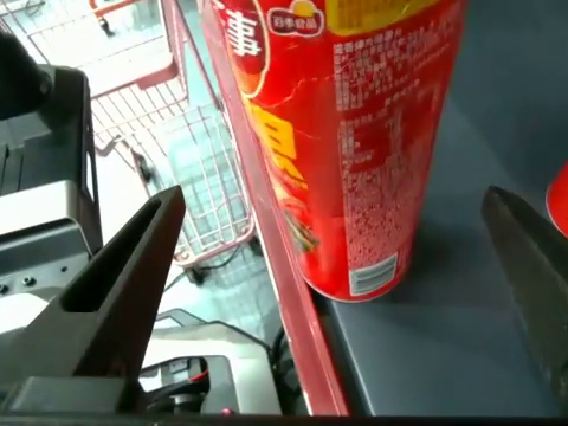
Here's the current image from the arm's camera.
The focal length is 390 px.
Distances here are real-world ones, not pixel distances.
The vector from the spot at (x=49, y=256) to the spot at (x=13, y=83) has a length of 21.0cm.
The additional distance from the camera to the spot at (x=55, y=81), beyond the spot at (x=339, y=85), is 41.3cm.
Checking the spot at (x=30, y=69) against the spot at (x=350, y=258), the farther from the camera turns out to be the spot at (x=30, y=69).
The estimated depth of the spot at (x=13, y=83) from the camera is 45.4cm.
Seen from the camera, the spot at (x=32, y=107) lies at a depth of 47.7cm.
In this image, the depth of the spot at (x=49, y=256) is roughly 40.4cm.
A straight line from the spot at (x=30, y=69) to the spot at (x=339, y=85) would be 50.5cm long.
